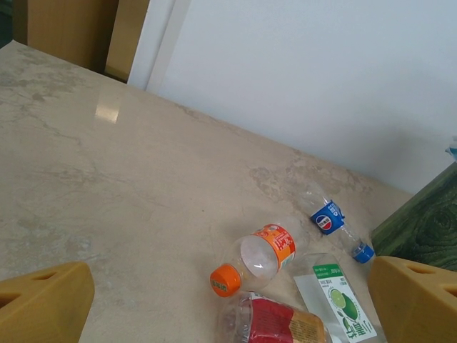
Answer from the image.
(1) If the camera panned left, would the blue-labelled bottle at (x=319, y=207)'s distance from the centre of the view grow?
A. no
B. yes
Solution: B. yes
(2) Which would a lidar pulse from the camera bounce back from later: the blue-labelled bottle at (x=319, y=207) or the orange-cap bottle at (x=255, y=257)?
A. the blue-labelled bottle
B. the orange-cap bottle
Solution: A. the blue-labelled bottle
(3) Which way should a virtual pan shift the view, left or right, so that the blue-labelled bottle at (x=319, y=207) drifts toward the edge?
A. right
B. left
Solution: B. left
